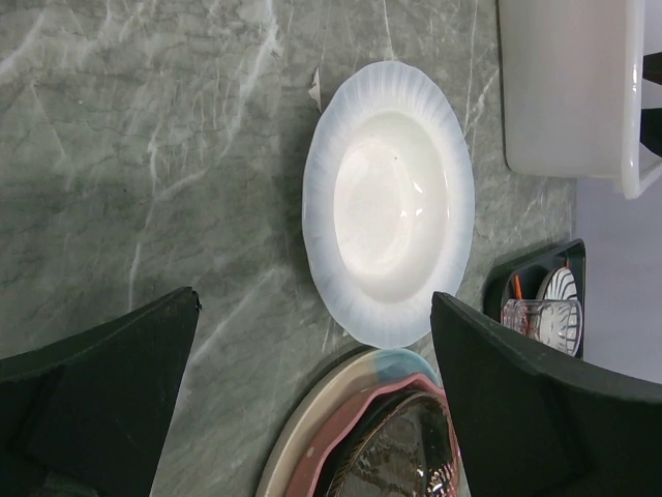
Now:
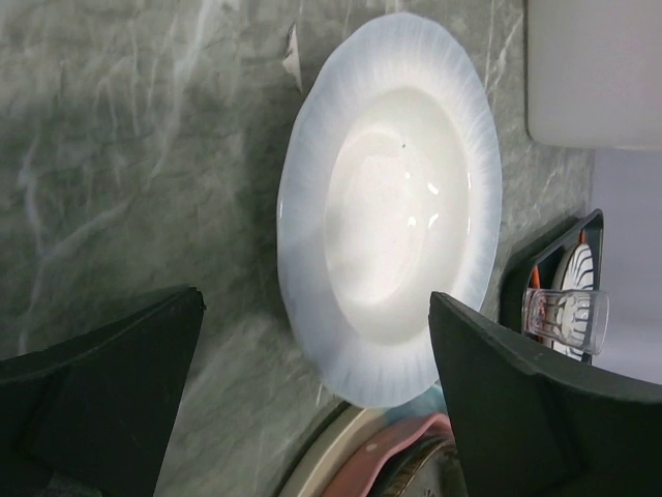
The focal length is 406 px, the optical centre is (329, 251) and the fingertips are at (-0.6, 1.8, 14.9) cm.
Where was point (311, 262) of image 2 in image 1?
[325, 234]
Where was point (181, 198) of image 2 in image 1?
[237, 173]
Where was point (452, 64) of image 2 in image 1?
[431, 98]
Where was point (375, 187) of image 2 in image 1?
[373, 185]
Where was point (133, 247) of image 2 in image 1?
[206, 201]
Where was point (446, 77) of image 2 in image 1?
[426, 106]
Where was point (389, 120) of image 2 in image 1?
[383, 135]
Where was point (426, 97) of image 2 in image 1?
[411, 120]
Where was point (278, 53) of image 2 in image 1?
[306, 85]
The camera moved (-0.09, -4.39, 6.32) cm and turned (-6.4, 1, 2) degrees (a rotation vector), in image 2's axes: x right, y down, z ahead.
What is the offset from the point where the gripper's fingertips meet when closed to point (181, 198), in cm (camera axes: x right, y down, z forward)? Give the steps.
In image 1: (237, 173)
Lens distortion: small
Corrected for the turn = (237, 173) rotated by (6.4, -1, -2) degrees = (223, 128)
Parallax in y = 128 - 198 = -70 px
Pixels from centre = 128 - 251 = -123 px
Depth = (focal length · move down - pixels from centre · move ahead) / parallax = (406 · (-4.39) - (-123) · 6.32) / (-70) = (-1782.34 - (-777.36)) / (-70) = -1004.98 / (-70) = 14.4 cm
Right of the camera = (x - centre x) · depth / focal length = (181 - 329) · 14.4 / 406 = -5.2 cm
Down from the camera = (y - centre y) · depth / focal length = (198 - 251) · 14.4 / 406 = -1.9 cm
From the fingertips = (right, down, depth) - fingertips = (-5.2, -1.9, 14.4) - (-0.6, 1.8, 14.9) = (-4.6, -3.7, -0.5) cm
Is that point where the fingertips would close? no
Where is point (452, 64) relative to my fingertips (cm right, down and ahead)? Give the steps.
In image 1: (431, 98)
Lens distortion: small
Corrected for the turn = (431, 98) rotated by (6.4, -1, -2) degrees = (422, 41)
Parallax in x = 422 - 452 = -30 px
Pixels from centre = 422 - 329 = 93 px
Depth = (focal length · move right - pixels from centre · move ahead) / parallax = (406 · (-0.09) - 93 · 6.32) / (-30) = (-36.54 - 587.76) / (-30) = -624.3 / (-30) = 20.8 cm
Right of the camera = (x - centre x) · depth / focal length = (452 - 329) · 20.8 / 406 = 6.3 cm
Down from the camera = (y - centre y) · depth / focal length = (64 - 251) · 20.8 / 406 = -9.6 cm
From the fingertips = (right, down, depth) - fingertips = (6.3, -9.6, 20.8) - (-0.6, 1.8, 14.9) = (6.9, -11.4, 5.9) cm
Is that point where the fingertips would close? no
